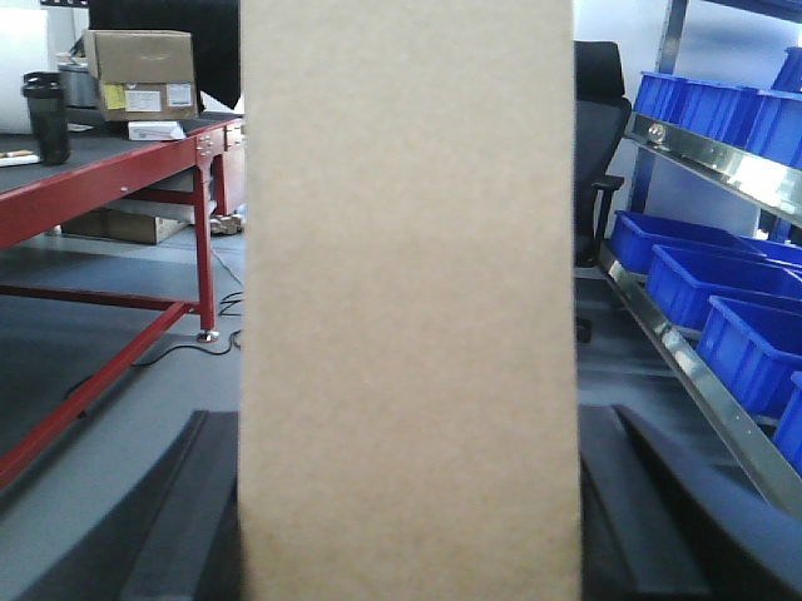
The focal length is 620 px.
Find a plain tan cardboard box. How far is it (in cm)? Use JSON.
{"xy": [410, 406], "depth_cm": 8.1}
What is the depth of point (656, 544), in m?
0.072
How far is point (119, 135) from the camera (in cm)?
190.7
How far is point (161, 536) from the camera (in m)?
0.073
